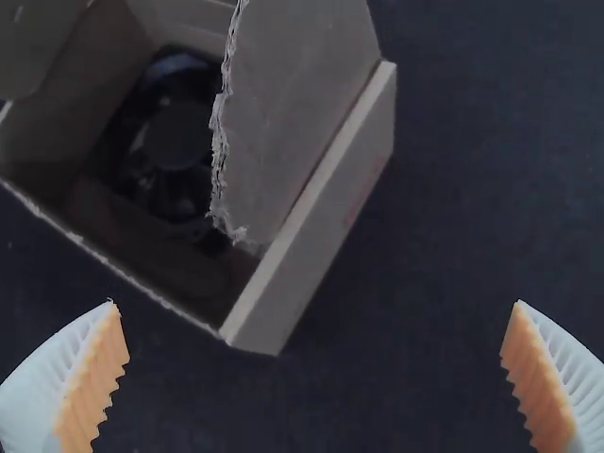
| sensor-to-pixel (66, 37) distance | 9 inches |
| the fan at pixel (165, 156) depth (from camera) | 12 inches |
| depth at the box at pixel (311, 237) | 8 inches |
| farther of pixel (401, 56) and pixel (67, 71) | Pixel (401, 56) |
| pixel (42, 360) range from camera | 4 inches |
